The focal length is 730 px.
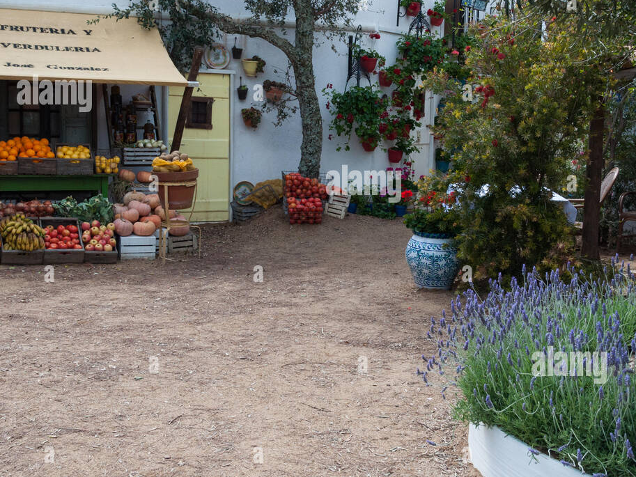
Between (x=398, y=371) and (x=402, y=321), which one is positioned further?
(x=402, y=321)

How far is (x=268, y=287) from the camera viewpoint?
7695 millimetres

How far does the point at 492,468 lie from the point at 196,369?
7.96 ft

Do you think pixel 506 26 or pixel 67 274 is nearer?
pixel 506 26

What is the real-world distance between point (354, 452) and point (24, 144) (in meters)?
7.44

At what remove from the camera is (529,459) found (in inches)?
115

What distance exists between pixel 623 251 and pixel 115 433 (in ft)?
23.7

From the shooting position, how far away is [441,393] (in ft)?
14.6

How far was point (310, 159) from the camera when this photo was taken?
37.6 ft

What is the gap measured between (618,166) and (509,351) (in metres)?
7.35

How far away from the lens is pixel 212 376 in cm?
485

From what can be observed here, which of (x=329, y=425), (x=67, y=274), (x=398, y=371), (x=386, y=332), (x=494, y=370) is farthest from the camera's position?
(x=67, y=274)

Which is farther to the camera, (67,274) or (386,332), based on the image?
(67,274)

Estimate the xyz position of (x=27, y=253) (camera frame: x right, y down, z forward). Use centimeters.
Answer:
(-332, 17, 856)

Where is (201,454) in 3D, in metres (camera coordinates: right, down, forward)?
(-0.56, 1.05, 3.60)

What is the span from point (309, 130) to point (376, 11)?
2621 mm

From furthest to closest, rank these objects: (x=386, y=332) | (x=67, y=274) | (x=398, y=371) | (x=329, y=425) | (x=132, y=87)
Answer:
(x=132, y=87)
(x=67, y=274)
(x=386, y=332)
(x=398, y=371)
(x=329, y=425)

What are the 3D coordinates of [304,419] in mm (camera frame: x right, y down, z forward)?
(-71, 1001, 4060)

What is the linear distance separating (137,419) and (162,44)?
786cm

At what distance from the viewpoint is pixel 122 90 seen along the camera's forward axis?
11.2m

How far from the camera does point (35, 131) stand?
1072 centimetres

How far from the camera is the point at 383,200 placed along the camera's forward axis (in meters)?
12.4

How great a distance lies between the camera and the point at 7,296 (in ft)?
23.1
